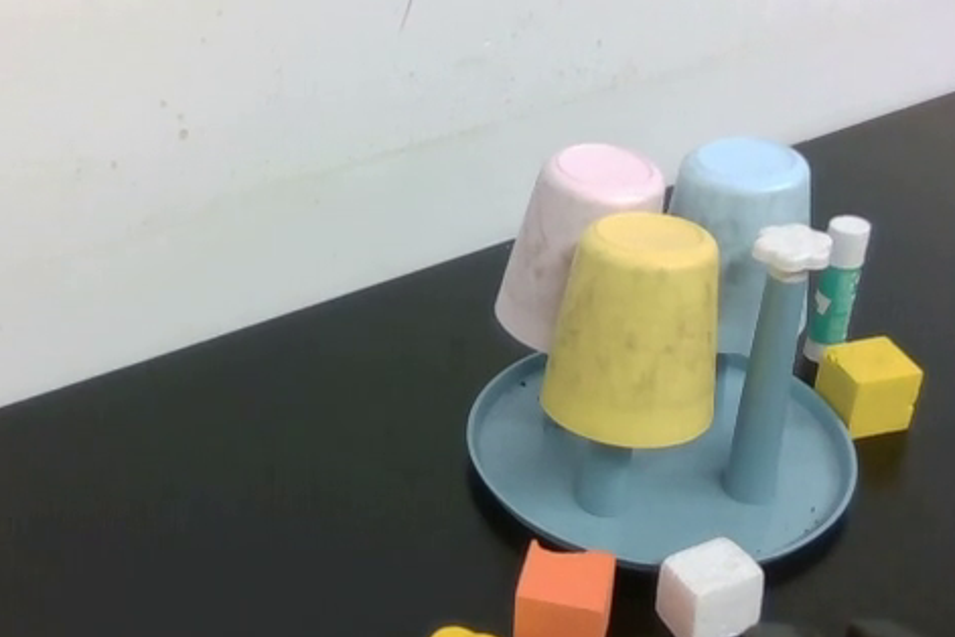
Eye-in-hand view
real length of the yellow cup @ <635, 331>? Write numbers in words.
Ten centimetres.
Estimate the yellow cup @ <635, 331>'s real width, not how big it looks in the image. Write numbers in words.
Seven centimetres.
What is the distance between the camera and the white flower knob @ <793, 252>? Write numbers in words.
Fifty-four centimetres.
What is the distance between the camera and the light blue cup stand @ <818, 489>? Write numbers in words.
Sixty-three centimetres.
The white flower knob @ <793, 252> from the yellow cup @ <635, 331>, distance? Write numbers in words.
Eight centimetres.
